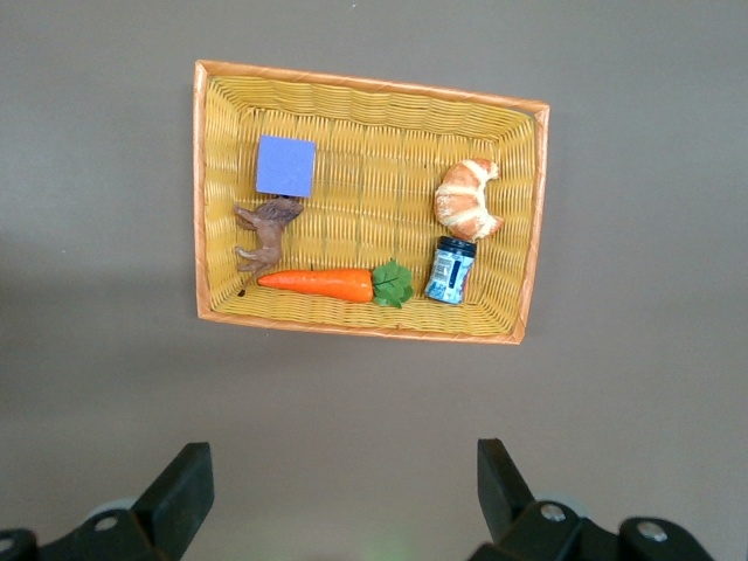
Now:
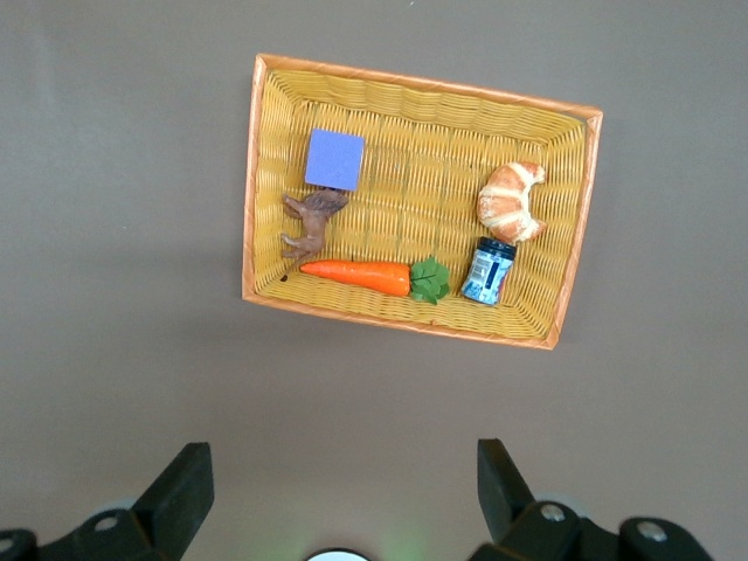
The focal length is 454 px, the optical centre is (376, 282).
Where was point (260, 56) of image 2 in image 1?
[199, 62]
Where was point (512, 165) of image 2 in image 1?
[466, 162]
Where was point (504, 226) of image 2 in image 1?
[462, 223]
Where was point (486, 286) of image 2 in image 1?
[450, 286]
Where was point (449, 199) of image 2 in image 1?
[406, 200]
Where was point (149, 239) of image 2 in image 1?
[91, 262]
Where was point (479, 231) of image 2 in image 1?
[438, 231]
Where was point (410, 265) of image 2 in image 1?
[372, 270]
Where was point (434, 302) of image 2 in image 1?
[398, 305]
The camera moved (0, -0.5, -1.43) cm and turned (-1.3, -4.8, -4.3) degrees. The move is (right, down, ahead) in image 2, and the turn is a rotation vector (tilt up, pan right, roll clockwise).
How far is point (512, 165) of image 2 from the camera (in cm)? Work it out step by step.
In image 1: (466, 162)
Lens distortion: small
With the camera's turn undone = (466, 162) rotated by (1.3, 4.8, 4.3) degrees = (516, 157)
Shift in y = 157 - 165 = -8 px, too small to triangulate
Depth by eye ≈ 54.7 cm
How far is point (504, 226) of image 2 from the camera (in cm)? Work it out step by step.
In image 1: (462, 223)
Lens distortion: small
With the camera's turn undone = (462, 223) rotated by (1.3, 4.8, 4.3) degrees = (507, 219)
Shift in y = 219 - 226 = -7 px, too small to triangulate
Depth by eye ≈ 55.4 cm
